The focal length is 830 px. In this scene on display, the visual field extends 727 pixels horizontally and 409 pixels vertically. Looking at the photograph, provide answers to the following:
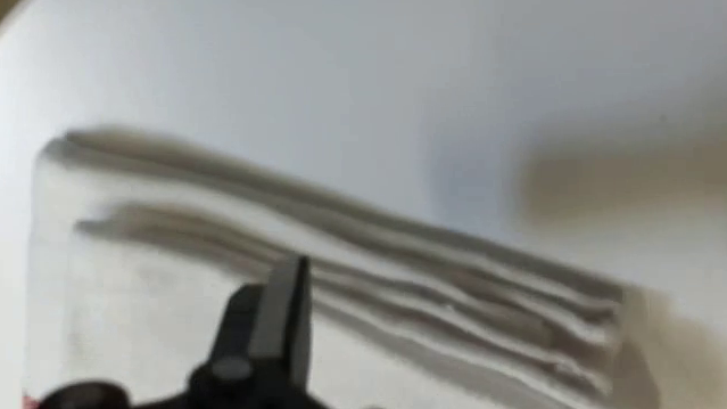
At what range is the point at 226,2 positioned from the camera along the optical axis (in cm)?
18.1

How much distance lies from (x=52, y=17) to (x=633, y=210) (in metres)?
0.137

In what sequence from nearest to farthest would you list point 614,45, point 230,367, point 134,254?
point 230,367
point 614,45
point 134,254

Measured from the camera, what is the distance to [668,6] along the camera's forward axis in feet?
0.558

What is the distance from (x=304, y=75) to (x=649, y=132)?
76 mm

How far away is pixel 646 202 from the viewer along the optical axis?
185 mm

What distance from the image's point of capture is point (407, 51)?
180 mm

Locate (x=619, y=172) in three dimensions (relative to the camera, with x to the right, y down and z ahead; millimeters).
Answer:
(57, -7, 184)

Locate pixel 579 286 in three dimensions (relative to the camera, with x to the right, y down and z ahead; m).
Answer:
(0.050, 0.019, 0.195)

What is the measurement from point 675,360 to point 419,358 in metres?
0.061

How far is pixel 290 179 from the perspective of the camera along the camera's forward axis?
0.195 m

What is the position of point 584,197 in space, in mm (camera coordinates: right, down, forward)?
(50, -2, 187)

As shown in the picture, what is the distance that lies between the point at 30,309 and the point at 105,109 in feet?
0.195

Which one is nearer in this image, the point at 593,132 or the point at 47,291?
the point at 593,132

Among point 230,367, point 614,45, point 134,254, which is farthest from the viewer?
point 134,254

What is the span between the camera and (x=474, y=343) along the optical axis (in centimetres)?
19.3

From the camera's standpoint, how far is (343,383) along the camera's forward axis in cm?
20.4

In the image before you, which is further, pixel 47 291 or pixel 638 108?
pixel 47 291

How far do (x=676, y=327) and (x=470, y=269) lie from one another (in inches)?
1.96

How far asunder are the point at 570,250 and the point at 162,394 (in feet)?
0.354

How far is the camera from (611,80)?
177mm

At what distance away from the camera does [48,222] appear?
0.206 meters
